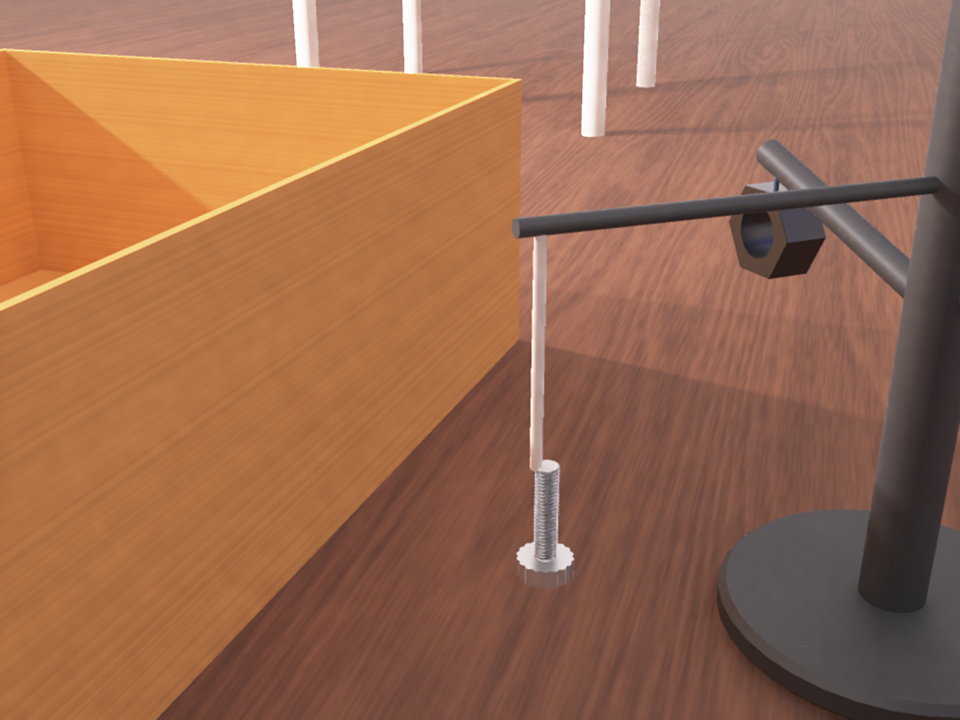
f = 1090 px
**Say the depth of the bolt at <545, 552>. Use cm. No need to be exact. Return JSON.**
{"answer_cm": 36}

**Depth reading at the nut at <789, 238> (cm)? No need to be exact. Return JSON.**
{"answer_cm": 47}

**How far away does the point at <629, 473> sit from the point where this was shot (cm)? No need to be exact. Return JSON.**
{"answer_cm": 56}

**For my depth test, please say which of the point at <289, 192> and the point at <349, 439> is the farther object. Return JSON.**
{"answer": "point at <349, 439>"}

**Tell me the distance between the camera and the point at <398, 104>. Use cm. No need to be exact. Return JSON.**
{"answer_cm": 69}

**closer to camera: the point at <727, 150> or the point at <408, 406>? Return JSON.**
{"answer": "point at <408, 406>"}

